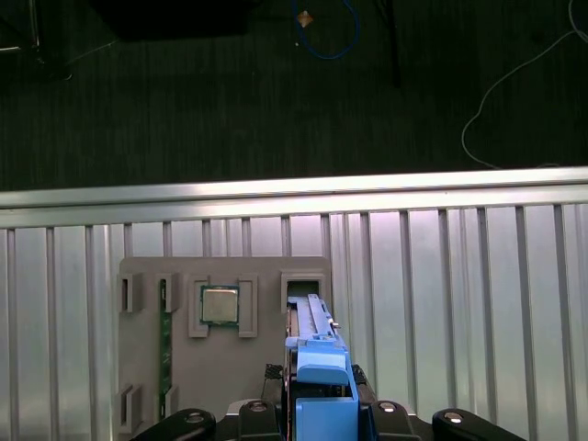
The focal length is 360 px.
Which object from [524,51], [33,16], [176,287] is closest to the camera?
[176,287]

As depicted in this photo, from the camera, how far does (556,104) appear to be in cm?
121.5

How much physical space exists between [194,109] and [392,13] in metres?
0.712

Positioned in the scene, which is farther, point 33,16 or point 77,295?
point 33,16

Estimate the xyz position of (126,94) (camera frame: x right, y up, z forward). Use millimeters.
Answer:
(-555, 431, 1193)

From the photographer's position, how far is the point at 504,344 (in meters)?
0.362

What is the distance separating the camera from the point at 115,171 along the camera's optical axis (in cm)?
118.2

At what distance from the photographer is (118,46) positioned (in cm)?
119.9

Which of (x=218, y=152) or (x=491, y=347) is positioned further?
(x=218, y=152)

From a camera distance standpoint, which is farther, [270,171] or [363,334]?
[270,171]

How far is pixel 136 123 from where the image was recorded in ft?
3.903

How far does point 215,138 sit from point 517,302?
1.024m

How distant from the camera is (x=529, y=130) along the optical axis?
1.209m

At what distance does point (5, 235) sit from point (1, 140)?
1.101 m

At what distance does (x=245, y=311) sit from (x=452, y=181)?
24.3 centimetres

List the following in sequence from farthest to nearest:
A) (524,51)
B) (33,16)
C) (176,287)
1. (524,51)
2. (33,16)
3. (176,287)

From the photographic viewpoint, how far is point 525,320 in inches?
14.28

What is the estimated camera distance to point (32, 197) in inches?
14.28

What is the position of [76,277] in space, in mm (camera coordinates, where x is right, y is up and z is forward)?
(-218, -53, 361)

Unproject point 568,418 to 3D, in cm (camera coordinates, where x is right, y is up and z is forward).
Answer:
(27.4, -19.3, 35.9)

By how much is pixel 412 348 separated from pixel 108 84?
125.5cm

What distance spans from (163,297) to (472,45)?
1.326 m

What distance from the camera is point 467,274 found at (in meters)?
0.364
